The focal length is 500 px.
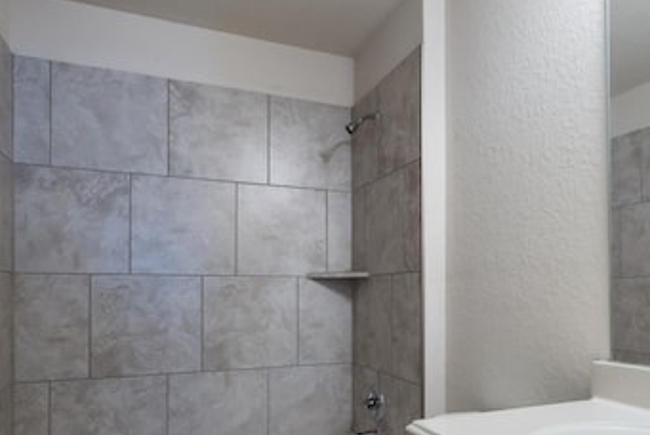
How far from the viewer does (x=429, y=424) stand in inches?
37.1

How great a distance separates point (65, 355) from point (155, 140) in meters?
0.98

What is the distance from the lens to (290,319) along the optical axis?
244 centimetres

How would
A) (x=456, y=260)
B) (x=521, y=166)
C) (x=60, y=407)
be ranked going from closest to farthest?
(x=521, y=166)
(x=456, y=260)
(x=60, y=407)

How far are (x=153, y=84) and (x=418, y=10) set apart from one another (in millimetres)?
1202

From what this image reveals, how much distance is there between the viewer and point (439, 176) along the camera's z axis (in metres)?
1.88

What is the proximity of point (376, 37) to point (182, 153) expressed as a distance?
103 cm

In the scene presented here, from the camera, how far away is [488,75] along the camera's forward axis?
1.66 m

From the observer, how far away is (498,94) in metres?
1.60

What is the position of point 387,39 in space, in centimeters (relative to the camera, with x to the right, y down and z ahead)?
(30, -77, 230)

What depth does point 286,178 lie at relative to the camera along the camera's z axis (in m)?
2.53

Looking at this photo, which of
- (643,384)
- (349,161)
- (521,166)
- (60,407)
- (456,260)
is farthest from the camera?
(349,161)

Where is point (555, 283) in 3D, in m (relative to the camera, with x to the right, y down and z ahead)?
(0.65, 0.18, 1.29)

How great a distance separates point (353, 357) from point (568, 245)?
146 cm

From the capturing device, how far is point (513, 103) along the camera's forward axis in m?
1.52

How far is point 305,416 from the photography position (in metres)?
2.38

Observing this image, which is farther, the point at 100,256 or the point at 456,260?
the point at 100,256

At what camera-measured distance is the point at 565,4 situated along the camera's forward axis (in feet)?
4.42

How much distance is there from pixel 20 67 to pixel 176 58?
589 mm

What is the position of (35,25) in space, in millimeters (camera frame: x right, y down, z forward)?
(-1135, -747, 2364)

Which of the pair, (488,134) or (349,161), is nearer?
(488,134)

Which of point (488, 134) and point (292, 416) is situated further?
point (292, 416)

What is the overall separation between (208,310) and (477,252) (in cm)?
130
